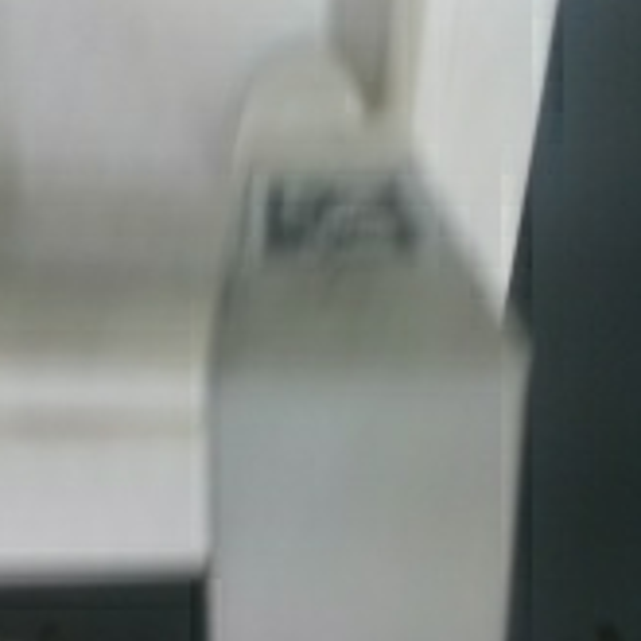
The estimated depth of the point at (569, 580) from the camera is 21cm.
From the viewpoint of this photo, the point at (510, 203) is 14cm away.
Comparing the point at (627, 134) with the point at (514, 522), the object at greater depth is the point at (514, 522).
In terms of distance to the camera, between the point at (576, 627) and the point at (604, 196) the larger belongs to the point at (576, 627).
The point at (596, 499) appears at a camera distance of 20cm.
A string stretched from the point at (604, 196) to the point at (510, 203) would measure 5cm.
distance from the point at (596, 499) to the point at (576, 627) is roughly 3cm
